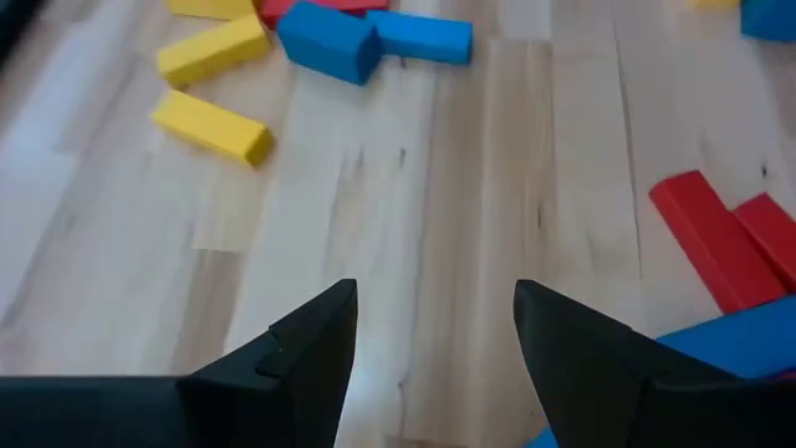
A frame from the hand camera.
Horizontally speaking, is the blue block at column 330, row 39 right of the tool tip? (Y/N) N
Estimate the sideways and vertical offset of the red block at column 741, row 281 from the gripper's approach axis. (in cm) Shift 15.9 cm to the right and 3.8 cm down.
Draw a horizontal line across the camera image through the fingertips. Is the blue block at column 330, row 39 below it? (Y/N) N.
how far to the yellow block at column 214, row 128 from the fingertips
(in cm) It's 20.6 cm.
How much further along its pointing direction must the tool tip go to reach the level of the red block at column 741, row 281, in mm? That'd be 82 mm.
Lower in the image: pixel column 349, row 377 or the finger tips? In the image, pixel column 349, row 377 appears lower than the finger tips.
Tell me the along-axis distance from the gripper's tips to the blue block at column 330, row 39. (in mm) 183 mm along the approach axis.
